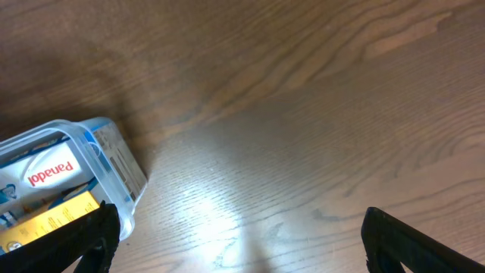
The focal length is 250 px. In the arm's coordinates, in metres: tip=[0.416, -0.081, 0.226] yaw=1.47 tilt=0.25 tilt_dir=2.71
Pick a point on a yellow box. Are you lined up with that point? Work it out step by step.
Yellow box: pixel (27, 231)
Going straight down, the gripper lands at: (226, 126)
Error right in the picture ~ -0.208 m
Error up in the picture ~ -0.095 m
Picture right, in the arm's axes = (cos(yaw), sin(yaw)) = (cos(1.47), sin(1.47)) = (0.101, 0.995)
Picture up, in the arm's axes = (-sin(yaw), cos(yaw)) = (-0.995, 0.101)
Move = error right * picture right + error up * picture up = -0.208 * (0.101, 0.995) + (-0.095) * (-0.995, 0.101) = (0.074, -0.217) m
Goal = tip + move = (0.416, -0.081) + (0.074, -0.217) = (0.490, -0.298) m
Length of the move = sqrt(0.074**2 + (-0.217)**2) = 0.229 m
Lined up (within 0.02 m)? 0.229 >= 0.02, so no
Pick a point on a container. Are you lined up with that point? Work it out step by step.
Container: pixel (98, 146)
Going straight down, the gripper lands at: (226, 126)
Error right in the picture ~ -0.134 m
Error up in the picture ~ -0.009 m
Picture right, in the arm's axes = (cos(yaw), sin(yaw)) = (cos(1.47), sin(1.47)) = (0.101, 0.995)
Picture up, in the arm's axes = (-sin(yaw), cos(yaw)) = (-0.995, 0.101)
Move = error right * picture right + error up * picture up = -0.134 * (0.101, 0.995) + (-0.009) * (-0.995, 0.101) = (-0.005, -0.134) m
Goal = tip + move = (0.416, -0.081) + (-0.005, -0.134) = (0.411, -0.215) m
Length of the move = sqrt((-0.005)**2 + (-0.134)**2) = 0.134 m
Lined up (within 0.02 m)? 0.134 >= 0.02, so no
